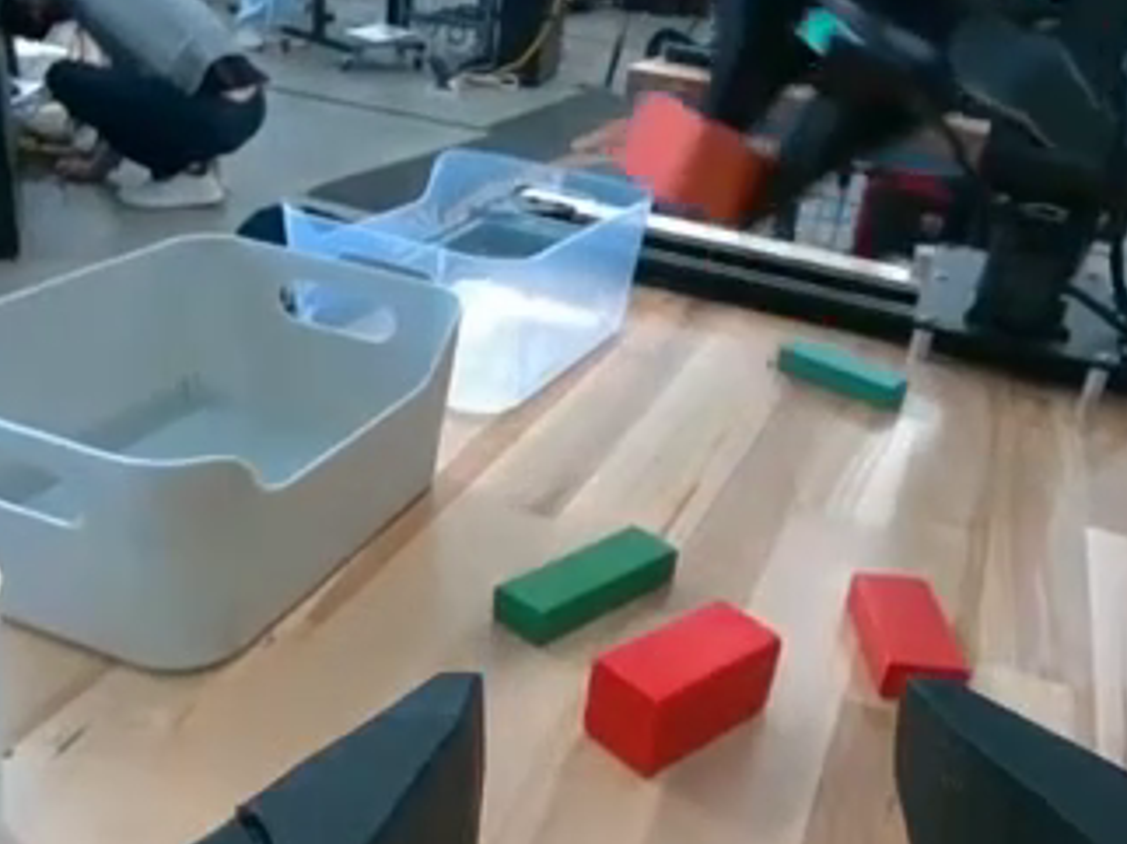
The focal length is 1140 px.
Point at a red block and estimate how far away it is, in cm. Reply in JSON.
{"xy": [680, 684], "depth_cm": 34.5}
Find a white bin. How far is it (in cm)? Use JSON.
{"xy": [82, 400], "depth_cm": 45.4}
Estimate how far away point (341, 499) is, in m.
0.407
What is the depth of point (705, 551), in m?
0.474
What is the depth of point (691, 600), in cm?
43.9
